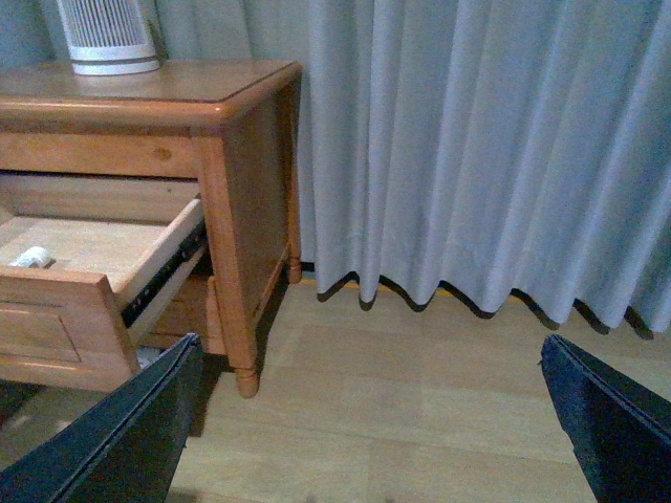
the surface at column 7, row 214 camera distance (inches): 23
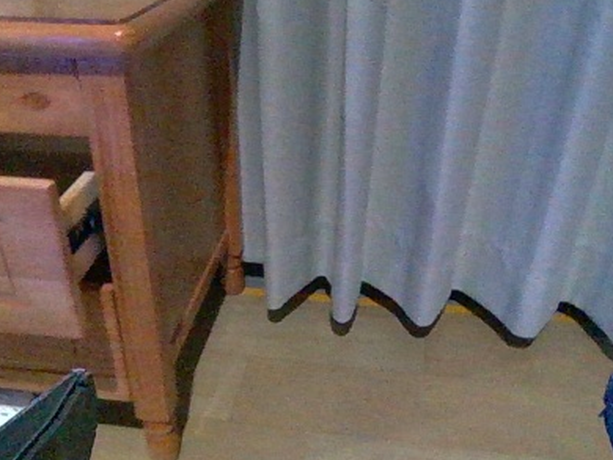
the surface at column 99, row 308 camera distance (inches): 24
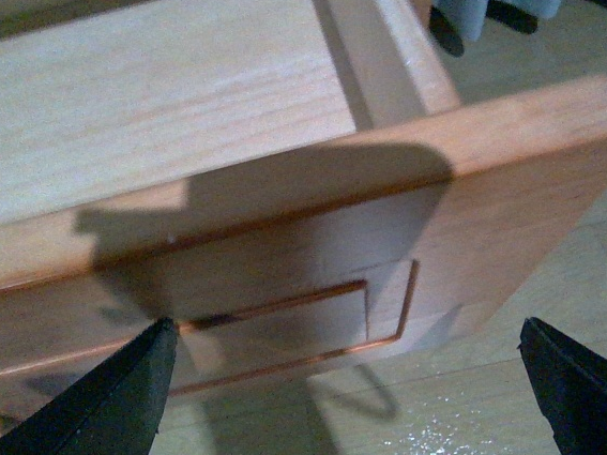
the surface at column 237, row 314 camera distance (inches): 4
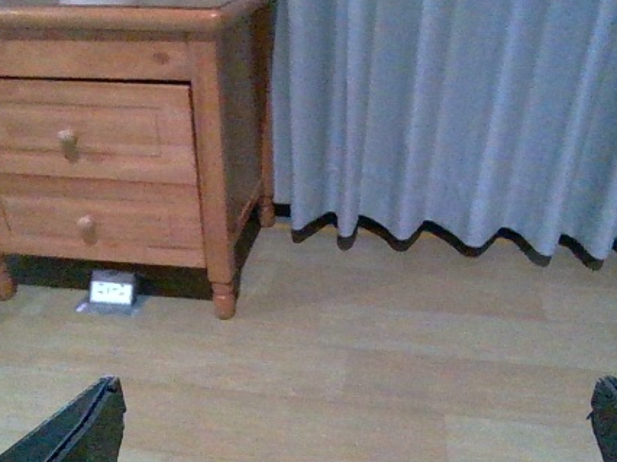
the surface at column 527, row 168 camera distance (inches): 42
